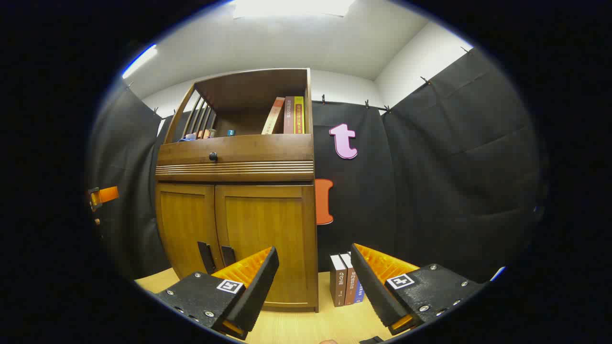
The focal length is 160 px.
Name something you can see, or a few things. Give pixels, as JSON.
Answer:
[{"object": "wooden floor", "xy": [306, 327]}]

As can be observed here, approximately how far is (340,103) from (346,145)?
484 mm

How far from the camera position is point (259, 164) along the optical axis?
410 millimetres

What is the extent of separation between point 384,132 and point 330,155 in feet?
1.829

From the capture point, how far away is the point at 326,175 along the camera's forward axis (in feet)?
3.393

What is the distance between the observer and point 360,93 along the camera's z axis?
2026 millimetres

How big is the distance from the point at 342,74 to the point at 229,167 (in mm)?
2805

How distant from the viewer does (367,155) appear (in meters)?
1.070

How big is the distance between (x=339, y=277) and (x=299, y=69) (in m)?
1.010

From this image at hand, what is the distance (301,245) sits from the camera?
375mm

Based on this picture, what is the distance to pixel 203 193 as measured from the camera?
381mm

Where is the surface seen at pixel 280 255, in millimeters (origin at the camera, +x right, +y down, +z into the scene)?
(-75, 250, 367)

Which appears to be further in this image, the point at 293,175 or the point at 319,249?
the point at 319,249

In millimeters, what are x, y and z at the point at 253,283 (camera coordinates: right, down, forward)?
(-36, 82, 74)

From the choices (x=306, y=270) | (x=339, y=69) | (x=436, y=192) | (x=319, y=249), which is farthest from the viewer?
(x=339, y=69)

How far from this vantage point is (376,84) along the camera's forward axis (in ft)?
6.869

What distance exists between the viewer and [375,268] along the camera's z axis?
9.0cm

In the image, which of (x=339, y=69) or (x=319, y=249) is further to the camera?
(x=339, y=69)
